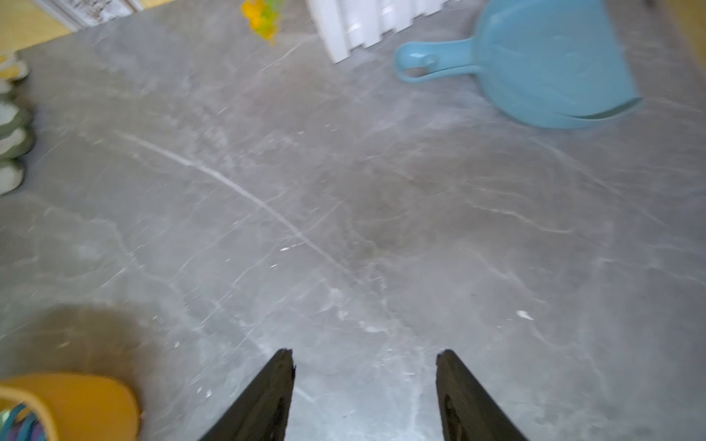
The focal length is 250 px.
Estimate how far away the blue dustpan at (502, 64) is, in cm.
22.4
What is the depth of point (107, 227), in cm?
27.2
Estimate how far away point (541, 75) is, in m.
0.230
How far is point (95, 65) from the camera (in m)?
0.331
